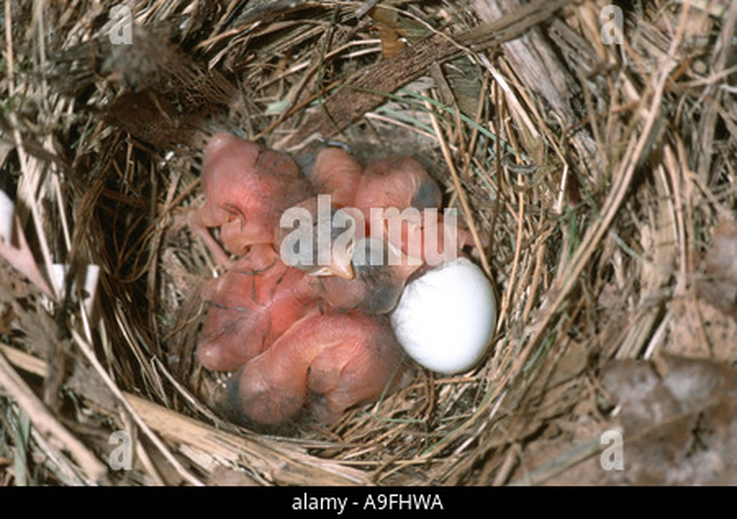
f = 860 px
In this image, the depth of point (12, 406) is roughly 11.1 cm.
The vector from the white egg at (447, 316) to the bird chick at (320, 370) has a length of 2.3 cm.
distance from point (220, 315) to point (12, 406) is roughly 3.6 cm
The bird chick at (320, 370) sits 13.3 cm from the camera.
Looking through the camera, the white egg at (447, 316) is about 12.4 cm away.
